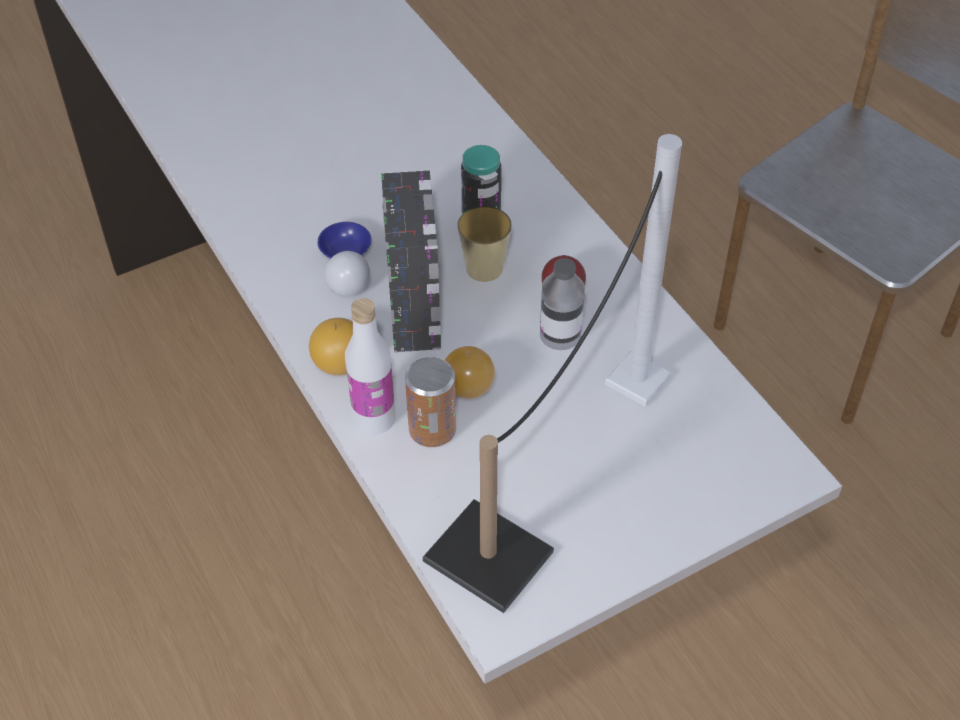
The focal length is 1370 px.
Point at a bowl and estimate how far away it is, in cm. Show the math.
Location: (344, 239)
Edge pixels: (317, 242), (371, 237)
Size in the image = √((371 − 317)² + (242 − 237)²) = 54 px
Actual size ≈ 8.3 cm
Distance from the camera = focal length × actual size / size in the image = 1370 × 8.3 / 54 = 210.6 cm
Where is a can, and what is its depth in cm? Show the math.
Location: (431, 402)
Edge pixels: (407, 403), (455, 401)
Size in the image = √((455 − 407)² + (403 − 401)²) = 48 px
Actual size ≈ 6.4 cm
Distance from the camera = focal length × actual size / size in the image = 1370 × 6.4 / 48 = 182.7 cm
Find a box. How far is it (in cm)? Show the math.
Location: (412, 260)
Edge pixels: (387, 263), (437, 259)
Size in the image = √((437 − 387)² + (263 − 259)²) = 50 px
Actual size ≈ 6.7 cm
Distance from the camera = focal length × actual size / size in the image = 1370 × 6.7 / 50 = 183.6 cm
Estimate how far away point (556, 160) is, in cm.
365.7
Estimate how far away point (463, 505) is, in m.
1.825
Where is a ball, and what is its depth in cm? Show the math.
Location: (347, 273)
Edge pixels: (325, 273), (369, 273)
Size in the image = 369 − 325 = 44 px
Actual size ≈ 6.5 cm
Distance from the camera = focal length × actual size / size in the image = 1370 × 6.5 / 44 = 202.4 cm
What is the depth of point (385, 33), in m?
2.479
